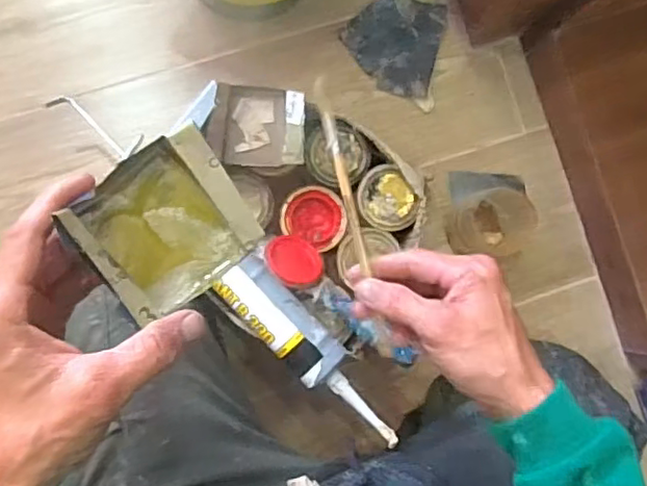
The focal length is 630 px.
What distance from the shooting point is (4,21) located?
0.739 metres

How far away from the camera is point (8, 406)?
268mm

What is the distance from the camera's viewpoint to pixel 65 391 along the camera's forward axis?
271mm

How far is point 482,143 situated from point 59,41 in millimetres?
535

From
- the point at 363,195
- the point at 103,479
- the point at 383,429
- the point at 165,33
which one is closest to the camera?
the point at 103,479

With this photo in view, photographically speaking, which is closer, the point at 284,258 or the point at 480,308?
the point at 480,308

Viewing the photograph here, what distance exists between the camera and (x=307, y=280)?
67.4 centimetres

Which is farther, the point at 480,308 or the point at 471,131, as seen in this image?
the point at 471,131

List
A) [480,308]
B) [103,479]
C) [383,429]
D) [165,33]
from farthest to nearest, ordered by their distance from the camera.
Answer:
[165,33] → [383,429] → [103,479] → [480,308]

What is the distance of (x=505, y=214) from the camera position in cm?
81.5

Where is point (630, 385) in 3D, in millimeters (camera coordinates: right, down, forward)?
(397, 185, 839)

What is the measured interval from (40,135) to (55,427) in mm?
592

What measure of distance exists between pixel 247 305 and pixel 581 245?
459 mm

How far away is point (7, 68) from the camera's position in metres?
0.735

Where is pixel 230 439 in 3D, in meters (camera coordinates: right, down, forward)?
(-0.083, 0.174, 0.554)

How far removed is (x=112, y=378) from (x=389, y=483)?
285 mm

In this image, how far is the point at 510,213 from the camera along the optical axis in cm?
81.3

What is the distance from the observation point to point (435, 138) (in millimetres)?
815

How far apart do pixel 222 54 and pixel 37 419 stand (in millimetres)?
626

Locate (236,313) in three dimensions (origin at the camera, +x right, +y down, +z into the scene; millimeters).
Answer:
(-88, 71, 629)

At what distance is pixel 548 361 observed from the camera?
721 mm

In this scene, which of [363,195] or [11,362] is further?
[363,195]

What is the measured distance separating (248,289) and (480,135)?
1.283ft
